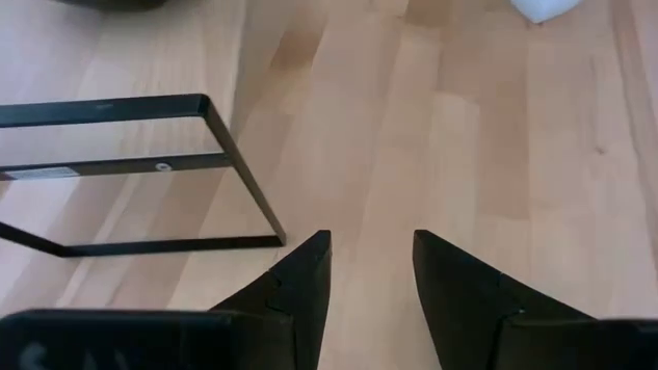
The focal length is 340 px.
Input: Which has more distance from the camera: the surface at (598, 12) or the surface at (357, 272)?
Output: surface at (598, 12)
Input: Depth estimate for the surface at (485, 240), please. (Unit: mm) No need to be exact.
Output: 281
Input: Is the surface at (287, 102) farther from the camera than the surface at (122, 93), or is it the other way around?
Output: surface at (287, 102)
Input: What's the depth of the surface at (364, 124) in this frame? (Unit: mm) No need to be exact.
Output: 344
Input: How far is the surface at (357, 272) away from the surface at (598, 12)? (Unit: mm) No need to be exact.
Output: 424
Input: Tell me how far it is between the surface at (122, 93) and the surface at (287, 102). (Unit: mm) No need to be exact.
Output: 198
